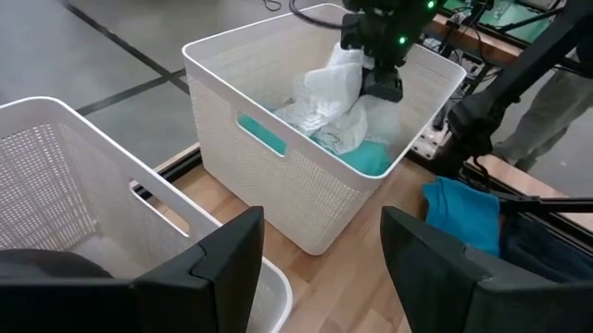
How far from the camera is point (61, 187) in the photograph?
34.0 centimetres

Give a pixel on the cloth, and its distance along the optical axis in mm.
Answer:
[338, 83], 441 mm

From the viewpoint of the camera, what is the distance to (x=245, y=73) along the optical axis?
1.618ft

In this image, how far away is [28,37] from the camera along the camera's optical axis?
2.18 m

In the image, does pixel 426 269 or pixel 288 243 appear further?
pixel 288 243

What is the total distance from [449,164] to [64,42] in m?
2.81

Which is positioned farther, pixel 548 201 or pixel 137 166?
pixel 548 201

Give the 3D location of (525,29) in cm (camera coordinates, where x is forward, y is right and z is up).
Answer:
(154.6, 118.2, 73.2)

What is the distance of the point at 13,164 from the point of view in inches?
11.35

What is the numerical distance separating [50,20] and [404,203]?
3.12m

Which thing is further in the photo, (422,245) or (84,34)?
(84,34)

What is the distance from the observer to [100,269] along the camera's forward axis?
13.87 inches

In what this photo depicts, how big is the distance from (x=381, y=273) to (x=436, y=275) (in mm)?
433

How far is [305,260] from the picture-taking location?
459mm

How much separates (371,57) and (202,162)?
1.098ft

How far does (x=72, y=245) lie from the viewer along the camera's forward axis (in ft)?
1.28

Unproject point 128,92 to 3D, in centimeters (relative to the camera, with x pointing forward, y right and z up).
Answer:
(203.1, -116.3, 52.3)

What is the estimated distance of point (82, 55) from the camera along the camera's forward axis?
86.48 inches
